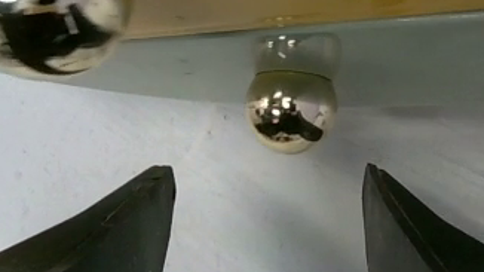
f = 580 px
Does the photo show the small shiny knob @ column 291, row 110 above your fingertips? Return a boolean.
true
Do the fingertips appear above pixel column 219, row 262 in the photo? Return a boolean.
true
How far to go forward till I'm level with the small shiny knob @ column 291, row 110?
0.6 cm
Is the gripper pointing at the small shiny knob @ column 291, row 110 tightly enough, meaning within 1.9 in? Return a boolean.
true
